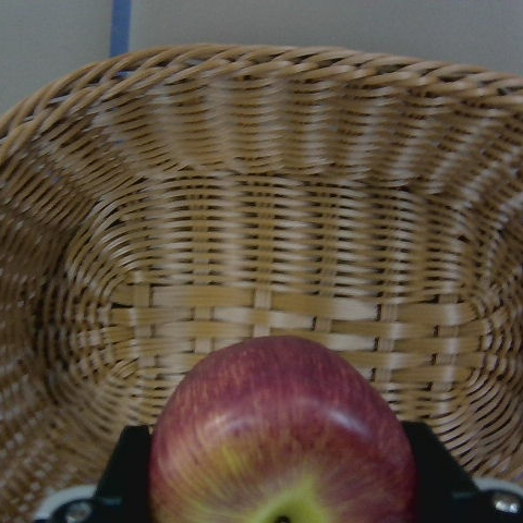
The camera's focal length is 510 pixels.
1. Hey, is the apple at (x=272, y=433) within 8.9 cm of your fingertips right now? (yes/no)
yes
